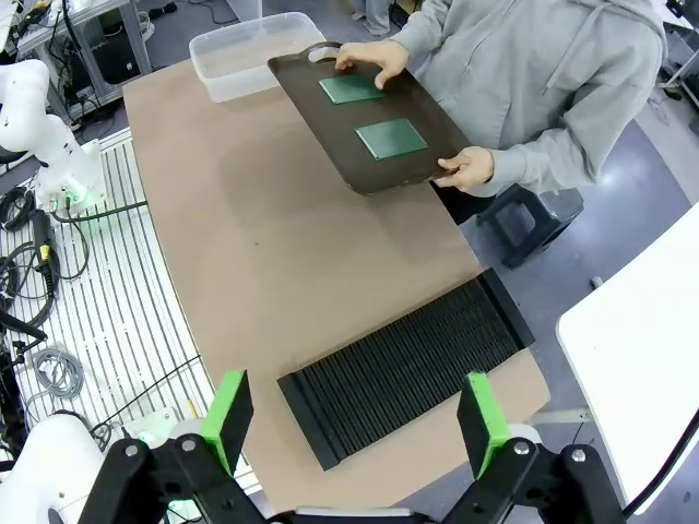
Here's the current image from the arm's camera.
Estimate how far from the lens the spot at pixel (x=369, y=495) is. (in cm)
approx. 63.2 cm
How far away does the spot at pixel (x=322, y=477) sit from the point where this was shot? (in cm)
approx. 63.7 cm
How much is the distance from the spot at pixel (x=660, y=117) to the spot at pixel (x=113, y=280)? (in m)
approx. 4.075 m
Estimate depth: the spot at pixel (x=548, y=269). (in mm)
approx. 1858 mm
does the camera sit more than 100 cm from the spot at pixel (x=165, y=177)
no
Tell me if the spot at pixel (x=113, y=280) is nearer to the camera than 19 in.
no
